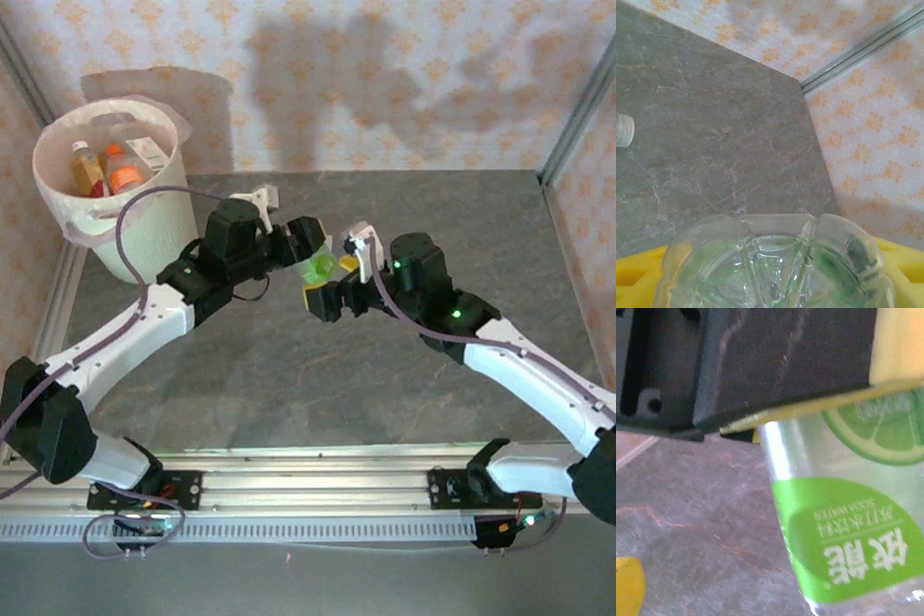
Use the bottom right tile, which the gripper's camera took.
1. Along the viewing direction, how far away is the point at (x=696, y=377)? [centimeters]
6.8 centimeters
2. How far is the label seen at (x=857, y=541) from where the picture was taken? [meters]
0.090 meters
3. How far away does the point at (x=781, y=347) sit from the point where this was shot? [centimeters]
5.9 centimeters
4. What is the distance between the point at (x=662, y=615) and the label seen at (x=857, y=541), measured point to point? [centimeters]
37.4 centimeters
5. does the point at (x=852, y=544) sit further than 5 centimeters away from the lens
Yes
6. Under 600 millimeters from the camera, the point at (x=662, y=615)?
Yes
